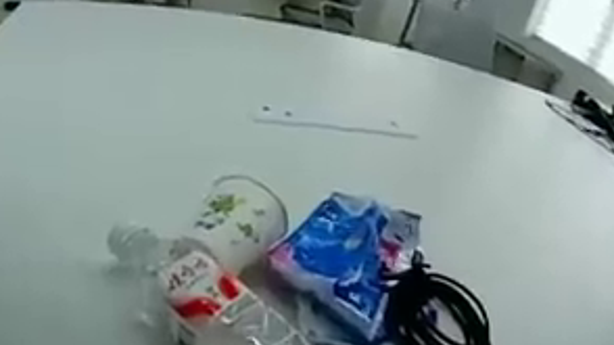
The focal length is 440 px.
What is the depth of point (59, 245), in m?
0.326
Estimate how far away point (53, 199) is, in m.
0.364
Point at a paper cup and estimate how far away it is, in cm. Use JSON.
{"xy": [243, 218], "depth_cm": 32.9}
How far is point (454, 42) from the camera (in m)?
1.897
